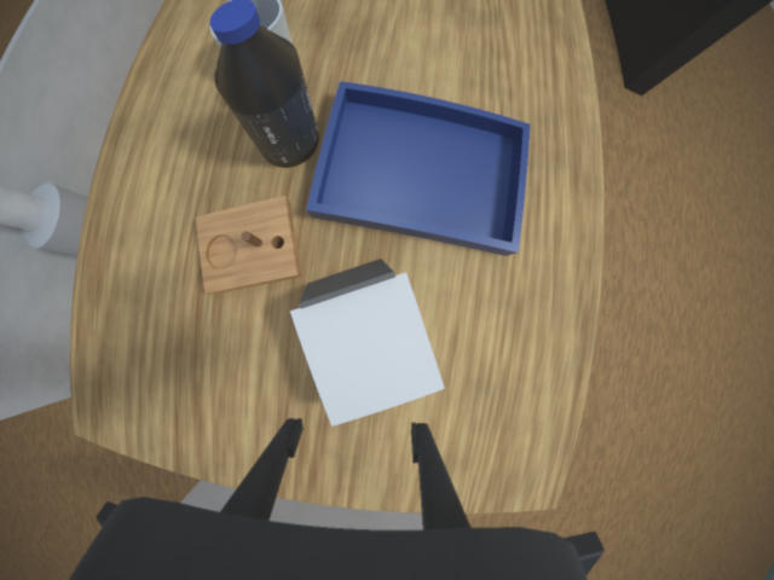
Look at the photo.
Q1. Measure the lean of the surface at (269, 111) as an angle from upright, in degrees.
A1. 0

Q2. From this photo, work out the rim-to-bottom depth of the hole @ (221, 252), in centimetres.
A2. 0.7

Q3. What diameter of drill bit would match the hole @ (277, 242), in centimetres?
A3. 1.3

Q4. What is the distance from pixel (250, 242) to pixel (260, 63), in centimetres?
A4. 15.5

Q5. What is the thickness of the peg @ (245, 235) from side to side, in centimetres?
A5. 0.8

